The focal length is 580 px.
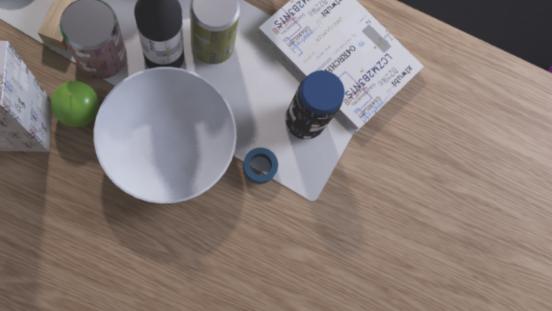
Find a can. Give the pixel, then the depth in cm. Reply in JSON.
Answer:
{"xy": [214, 24], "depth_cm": 76.1}

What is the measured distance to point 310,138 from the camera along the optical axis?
2.810ft

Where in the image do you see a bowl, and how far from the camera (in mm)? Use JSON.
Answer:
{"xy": [165, 135], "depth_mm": 838}

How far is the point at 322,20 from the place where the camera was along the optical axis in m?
0.897

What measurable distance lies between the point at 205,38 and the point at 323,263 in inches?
13.97

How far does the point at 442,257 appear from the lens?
856mm

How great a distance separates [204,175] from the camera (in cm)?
81.6

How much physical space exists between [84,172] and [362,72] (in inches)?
17.10

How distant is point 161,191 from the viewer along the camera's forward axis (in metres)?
0.801

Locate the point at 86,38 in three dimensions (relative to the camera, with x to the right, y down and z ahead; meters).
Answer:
(-0.243, -0.150, 0.746)

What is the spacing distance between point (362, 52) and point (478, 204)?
28.8cm

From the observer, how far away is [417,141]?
0.894m

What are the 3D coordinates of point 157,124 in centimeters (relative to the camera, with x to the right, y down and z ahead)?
(-17.2, -4.6, 84.0)

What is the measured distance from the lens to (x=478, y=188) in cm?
88.9

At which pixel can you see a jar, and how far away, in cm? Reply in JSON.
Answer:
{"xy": [314, 105], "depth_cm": 74.1}

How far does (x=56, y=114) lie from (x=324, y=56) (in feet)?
1.300

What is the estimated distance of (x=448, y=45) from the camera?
36.96 inches
